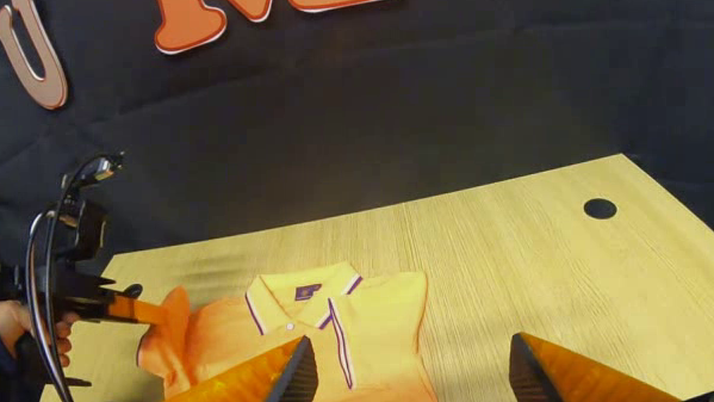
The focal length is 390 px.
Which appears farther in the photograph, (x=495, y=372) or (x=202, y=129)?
(x=202, y=129)

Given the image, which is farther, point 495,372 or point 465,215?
point 465,215

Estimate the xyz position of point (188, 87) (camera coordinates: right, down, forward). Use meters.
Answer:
(-0.244, -0.178, 0.488)

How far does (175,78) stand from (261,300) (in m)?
0.370

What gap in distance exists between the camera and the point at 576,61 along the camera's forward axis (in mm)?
461

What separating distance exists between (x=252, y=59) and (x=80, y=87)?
0.312m

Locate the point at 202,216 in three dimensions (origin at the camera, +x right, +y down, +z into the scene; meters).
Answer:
(-0.286, 0.034, 0.666)

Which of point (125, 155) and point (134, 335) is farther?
point (125, 155)

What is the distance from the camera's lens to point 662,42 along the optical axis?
414mm

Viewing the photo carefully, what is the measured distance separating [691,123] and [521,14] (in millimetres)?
450

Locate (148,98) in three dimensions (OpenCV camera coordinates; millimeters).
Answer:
(-318, -167, 496)

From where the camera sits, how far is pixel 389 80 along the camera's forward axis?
49.3cm

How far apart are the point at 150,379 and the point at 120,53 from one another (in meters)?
0.510

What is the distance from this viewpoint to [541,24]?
424 millimetres

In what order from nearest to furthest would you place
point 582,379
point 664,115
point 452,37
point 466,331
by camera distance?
point 582,379
point 466,331
point 452,37
point 664,115

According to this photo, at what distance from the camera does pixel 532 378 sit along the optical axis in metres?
0.107

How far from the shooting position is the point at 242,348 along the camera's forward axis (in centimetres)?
43.3

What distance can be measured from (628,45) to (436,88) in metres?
0.321

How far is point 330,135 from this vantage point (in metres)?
0.555

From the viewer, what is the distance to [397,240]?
1.884 feet

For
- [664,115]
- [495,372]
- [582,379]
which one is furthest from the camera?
[664,115]

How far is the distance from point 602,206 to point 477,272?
241 mm

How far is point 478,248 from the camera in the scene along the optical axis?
509mm
